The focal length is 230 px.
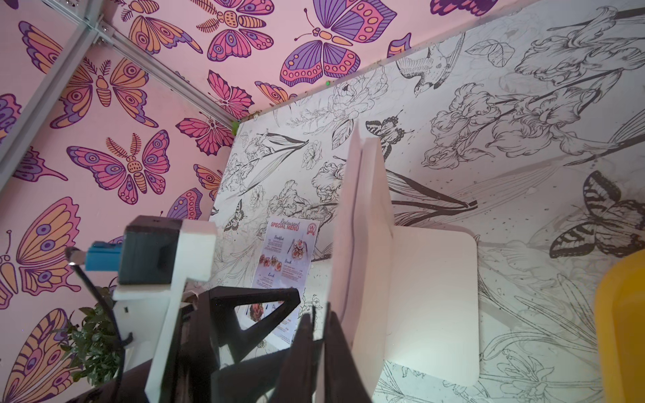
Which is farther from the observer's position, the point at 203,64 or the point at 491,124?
the point at 203,64

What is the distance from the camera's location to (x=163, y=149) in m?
0.656

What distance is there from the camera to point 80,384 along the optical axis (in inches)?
20.27

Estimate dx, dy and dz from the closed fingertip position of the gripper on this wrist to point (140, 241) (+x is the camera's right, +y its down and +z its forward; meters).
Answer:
(-0.092, -0.029, 0.023)

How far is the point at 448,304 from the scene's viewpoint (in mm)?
260

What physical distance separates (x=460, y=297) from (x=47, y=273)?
0.771 m

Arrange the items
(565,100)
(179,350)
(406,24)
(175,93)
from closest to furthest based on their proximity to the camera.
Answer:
(179,350), (565,100), (406,24), (175,93)

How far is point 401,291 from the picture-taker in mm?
296

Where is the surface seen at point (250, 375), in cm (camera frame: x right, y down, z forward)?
(-3.6, 9.1, 12.4)

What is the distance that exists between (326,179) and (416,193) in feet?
0.562

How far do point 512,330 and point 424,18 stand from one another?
45.2 cm

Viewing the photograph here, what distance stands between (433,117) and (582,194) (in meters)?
0.188

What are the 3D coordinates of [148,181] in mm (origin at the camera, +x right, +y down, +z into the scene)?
(-465, -43, 628)

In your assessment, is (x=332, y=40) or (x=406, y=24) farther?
(x=332, y=40)

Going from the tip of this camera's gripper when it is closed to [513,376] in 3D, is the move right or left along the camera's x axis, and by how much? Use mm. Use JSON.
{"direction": "right", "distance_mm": 186}

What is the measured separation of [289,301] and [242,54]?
559 mm

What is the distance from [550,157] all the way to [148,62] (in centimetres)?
85.8

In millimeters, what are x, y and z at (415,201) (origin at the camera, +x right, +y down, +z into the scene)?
(142, 5, 325)

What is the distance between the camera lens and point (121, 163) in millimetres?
582

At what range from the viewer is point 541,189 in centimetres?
24.7

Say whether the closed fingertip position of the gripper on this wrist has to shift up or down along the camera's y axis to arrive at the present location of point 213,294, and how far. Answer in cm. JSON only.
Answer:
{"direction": "down", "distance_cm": 2.7}

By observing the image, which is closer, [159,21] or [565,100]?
[565,100]

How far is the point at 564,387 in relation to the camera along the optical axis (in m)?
0.195

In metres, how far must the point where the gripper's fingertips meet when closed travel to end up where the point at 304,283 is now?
0.310

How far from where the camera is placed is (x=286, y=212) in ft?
1.571

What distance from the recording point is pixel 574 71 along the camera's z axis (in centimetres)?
26.5

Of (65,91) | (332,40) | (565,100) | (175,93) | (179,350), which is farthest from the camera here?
(175,93)
